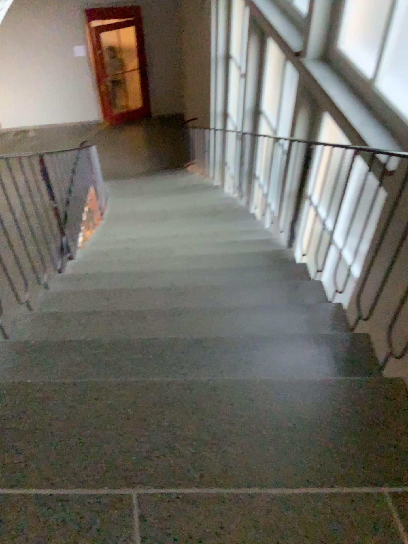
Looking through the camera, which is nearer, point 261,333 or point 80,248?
point 261,333

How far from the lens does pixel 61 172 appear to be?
3.30 meters

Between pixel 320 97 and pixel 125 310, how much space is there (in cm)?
213

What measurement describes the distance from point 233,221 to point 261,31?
1.80 metres

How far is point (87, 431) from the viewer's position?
146 centimetres

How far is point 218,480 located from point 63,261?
87.2 inches

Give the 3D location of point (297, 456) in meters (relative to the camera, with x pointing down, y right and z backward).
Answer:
(0.59, 0.29, -1.40)

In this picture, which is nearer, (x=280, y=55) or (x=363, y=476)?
(x=363, y=476)

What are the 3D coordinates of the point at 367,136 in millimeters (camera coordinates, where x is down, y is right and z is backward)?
(-792, 1001, -2762)

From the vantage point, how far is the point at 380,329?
2.55 m

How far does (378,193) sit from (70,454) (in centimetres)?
215

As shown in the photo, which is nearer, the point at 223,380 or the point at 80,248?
the point at 223,380

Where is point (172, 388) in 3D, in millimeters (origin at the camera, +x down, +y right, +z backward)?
(423, -107, -1565)

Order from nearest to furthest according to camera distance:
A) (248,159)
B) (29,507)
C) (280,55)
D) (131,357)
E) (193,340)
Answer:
(29,507) → (131,357) → (193,340) → (280,55) → (248,159)

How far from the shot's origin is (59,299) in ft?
8.11

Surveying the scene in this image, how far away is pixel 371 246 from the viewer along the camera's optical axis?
242 cm

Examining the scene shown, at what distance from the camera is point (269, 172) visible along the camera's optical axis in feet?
13.6

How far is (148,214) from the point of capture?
15.8 feet

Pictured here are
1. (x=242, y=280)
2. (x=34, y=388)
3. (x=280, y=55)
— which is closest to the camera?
(x=34, y=388)

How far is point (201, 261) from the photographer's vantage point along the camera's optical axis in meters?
3.17

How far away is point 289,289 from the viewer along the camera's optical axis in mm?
2564

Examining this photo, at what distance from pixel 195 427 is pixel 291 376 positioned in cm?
44

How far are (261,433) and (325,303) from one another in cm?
103
